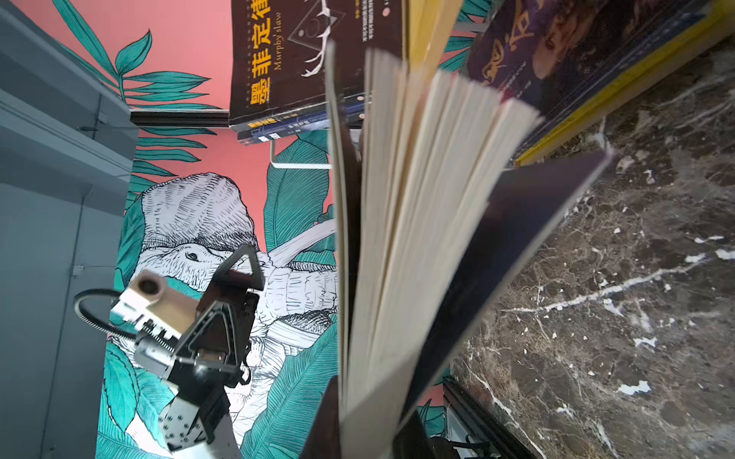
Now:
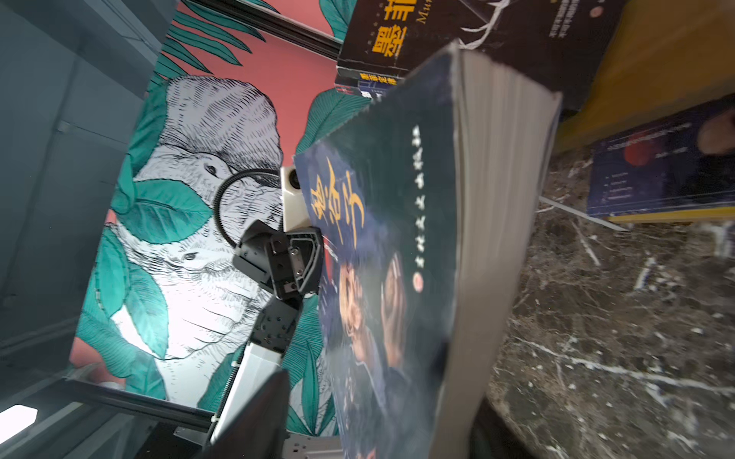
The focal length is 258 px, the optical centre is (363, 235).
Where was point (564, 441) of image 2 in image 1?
[567, 396]
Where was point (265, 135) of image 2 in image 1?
[233, 210]
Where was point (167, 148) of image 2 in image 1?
[150, 251]
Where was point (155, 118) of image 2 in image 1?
[136, 229]
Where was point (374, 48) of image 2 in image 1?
[252, 101]
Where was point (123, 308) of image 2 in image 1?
[135, 416]
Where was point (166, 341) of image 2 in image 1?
hidden
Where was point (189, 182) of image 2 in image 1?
[175, 274]
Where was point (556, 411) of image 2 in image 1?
[551, 368]
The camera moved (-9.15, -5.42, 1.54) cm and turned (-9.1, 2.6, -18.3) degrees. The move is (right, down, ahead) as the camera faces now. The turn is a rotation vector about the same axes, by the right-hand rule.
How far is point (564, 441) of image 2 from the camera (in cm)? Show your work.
Match in image 1: (567, 396)
Lens distortion: small, but non-square pixels can throw off triangulation
Depth ≈ 33.2 cm
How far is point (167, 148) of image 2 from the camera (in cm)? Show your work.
Match in image 1: (150, 251)
Lens distortion: small
Corrected for the turn = (150, 251) rotated by (9.1, -2.6, 18.3) degrees = (137, 136)
Parallax in x = 137 − 167 = -30 px
Pixels from centre = 137 − 363 = -226 px
Depth = (focal length × move right − pixels from centre × move ahead) ÷ parallax = (258 × (-9.15) − (-226) × 1.54) ÷ (-30) = (-2360.7 − (-348.04)) ÷ (-30) = -2012.66 ÷ (-30) = 67.1 cm
